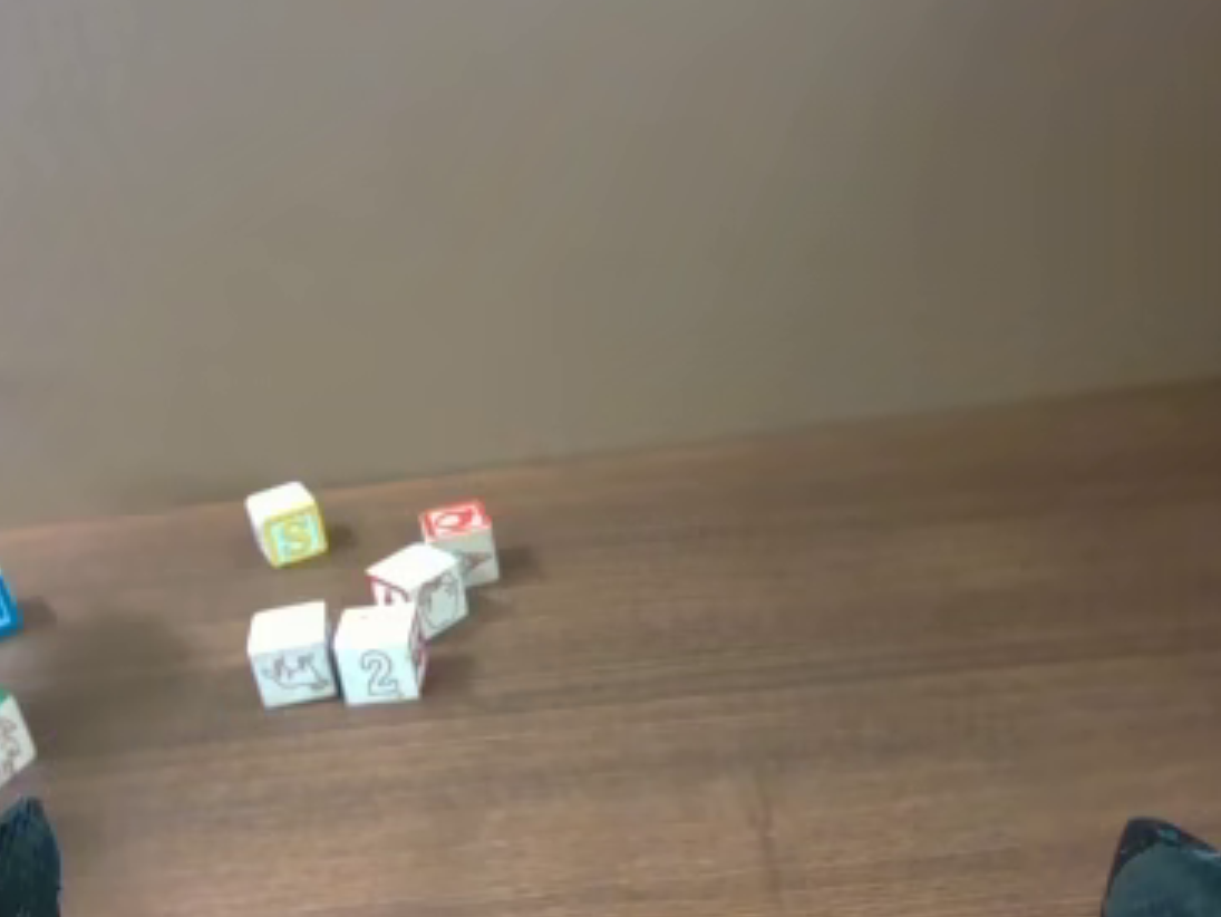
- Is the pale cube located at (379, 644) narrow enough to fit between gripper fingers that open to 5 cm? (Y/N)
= Y
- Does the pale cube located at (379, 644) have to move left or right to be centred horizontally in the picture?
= right
